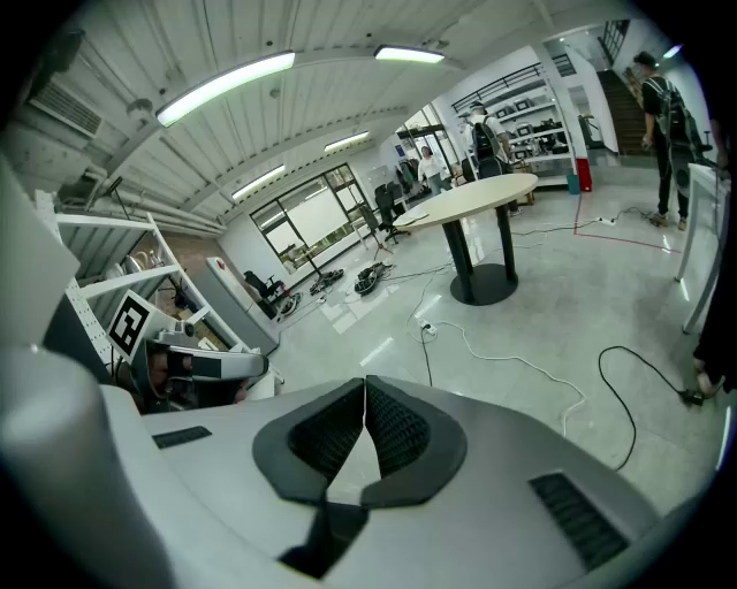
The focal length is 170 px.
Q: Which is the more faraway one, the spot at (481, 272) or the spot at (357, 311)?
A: the spot at (357, 311)
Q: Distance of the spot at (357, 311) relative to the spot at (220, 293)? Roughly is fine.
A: 1.7 metres
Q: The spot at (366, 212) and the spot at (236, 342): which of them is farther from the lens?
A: the spot at (366, 212)
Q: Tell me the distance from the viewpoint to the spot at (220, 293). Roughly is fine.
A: 1.8 metres
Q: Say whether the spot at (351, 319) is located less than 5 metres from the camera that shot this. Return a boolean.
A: true
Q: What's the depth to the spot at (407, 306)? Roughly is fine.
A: 1.6 metres
